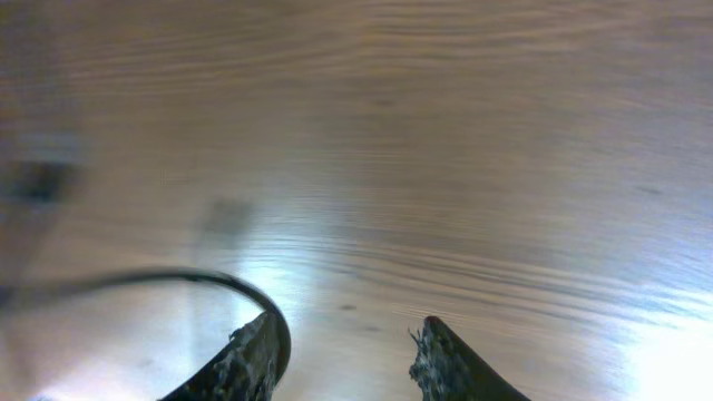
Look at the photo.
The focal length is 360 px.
Operator: If I drew a straight line from pixel column 589, row 81 to pixel column 475, row 98, how long would it be in centimeters?
Robot: 6.1 centimeters
Operator: am i right that pixel column 27, row 117 is further from camera than pixel column 612, row 20
Robot: Yes
Operator: Determine whether pixel column 167, row 309 is located at a distance greater than 20 centimeters from the camera.
Robot: Yes
Operator: What's the depth to pixel column 475, row 98 in centimeters?
Robot: 22.5 centimeters
Operator: Checking: how far is pixel column 633, row 134 from my camera right now in centimeters?
Robot: 19.9 centimeters
Operator: Would you say pixel column 589, row 81 sits under 10 centimeters away from the camera?
Robot: No
Operator: Pixel column 680, row 128: more than 7.7 centimeters from the lens or not?
Robot: Yes
